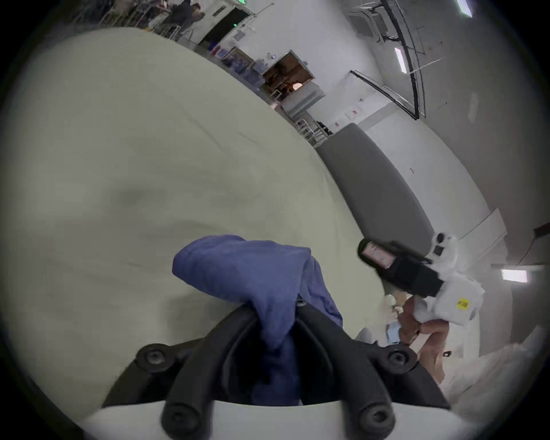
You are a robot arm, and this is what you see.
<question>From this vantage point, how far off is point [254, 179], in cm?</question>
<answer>35.6 cm</answer>
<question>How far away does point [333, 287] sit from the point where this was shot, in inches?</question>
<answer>15.2 in</answer>
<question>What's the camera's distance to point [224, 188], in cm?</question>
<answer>26.6 cm</answer>
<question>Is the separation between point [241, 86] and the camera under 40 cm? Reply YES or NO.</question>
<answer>NO</answer>
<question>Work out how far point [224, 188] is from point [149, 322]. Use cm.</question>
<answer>22.5 cm</answer>
